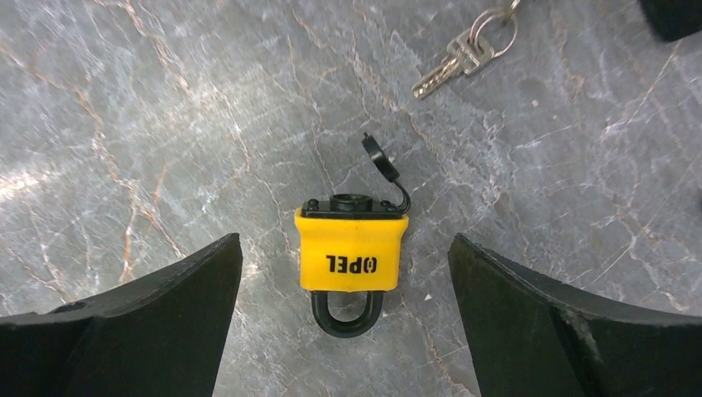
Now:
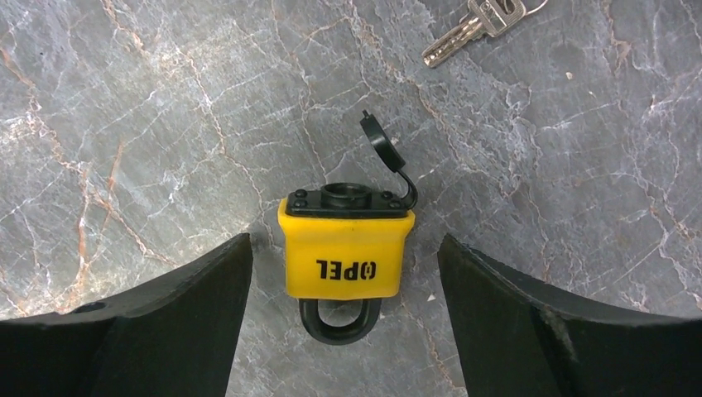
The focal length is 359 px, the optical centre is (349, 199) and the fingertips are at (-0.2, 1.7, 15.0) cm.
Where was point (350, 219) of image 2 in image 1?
[354, 219]
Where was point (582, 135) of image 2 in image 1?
[550, 152]
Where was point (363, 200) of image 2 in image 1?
[365, 205]
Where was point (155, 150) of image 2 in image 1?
[192, 169]
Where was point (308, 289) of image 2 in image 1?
[319, 281]
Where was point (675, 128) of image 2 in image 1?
[630, 145]
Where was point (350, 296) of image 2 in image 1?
[355, 288]
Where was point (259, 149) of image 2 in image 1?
[278, 167]
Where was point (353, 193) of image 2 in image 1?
[356, 199]
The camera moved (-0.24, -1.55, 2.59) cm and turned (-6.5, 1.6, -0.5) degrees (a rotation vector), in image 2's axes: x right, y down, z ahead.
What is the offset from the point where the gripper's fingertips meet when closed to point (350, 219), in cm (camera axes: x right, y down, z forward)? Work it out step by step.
Match in image 1: (354, 219)
Lens distortion: small
With the camera's turn undone = (354, 219) rotated by (6.5, -1.6, 0.5) degrees = (344, 178)
Disparity in y = 178 − 219 = -41 px
Pixels from centre = 178 − 199 = -21 px
Depth = (focal length × move down − pixels from centre × move ahead) ÷ disparity = (359 × (-1.55) − (-21) × 2.59) ÷ (-41) = (-556.45 − (-54.39)) ÷ (-41) = -502.06 ÷ (-41) = 12.2 cm
Right of the camera = (x − centre x) × depth ÷ focal length = (350 − 349) × 12.2 ÷ 359 = 0.0 cm
Down from the camera = (y − centre y) × depth ÷ focal length = (219 − 199) × 12.2 ÷ 359 = 0.7 cm
From the fingertips = (right, down, depth) − fingertips = (0.0, 0.7, 12.2) − (-0.2, 1.7, 15.0) = (0.2, -1.0, -2.8) cm
If I closed now, would that point be between the fingertips? no
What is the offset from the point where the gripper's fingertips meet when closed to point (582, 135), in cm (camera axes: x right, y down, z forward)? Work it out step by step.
Match in image 1: (550, 152)
Lens distortion: small
With the camera's turn undone = (550, 152) rotated by (6.5, -1.6, 0.5) degrees = (542, 113)
Disparity in x = 542 − 582 = -40 px
Pixels from centre = 542 − 349 = 193 px
Depth = (focal length × move right − pixels from centre × move ahead) ÷ disparity = (359 × (-0.24) − 193 × 2.59) ÷ (-40) = (-86.16 − 499.87) ÷ (-40) = -586.03 ÷ (-40) = 14.7 cm
Right of the camera ≈ 9.7 cm
Down from the camera ≈ -2.7 cm
From the fingertips = (right, down, depth) − fingertips = (9.7, -2.7, 14.7) − (-0.2, 1.7, 15.0) = (9.9, -4.4, -0.3) cm
If I closed now, would that point be between the fingertips? no
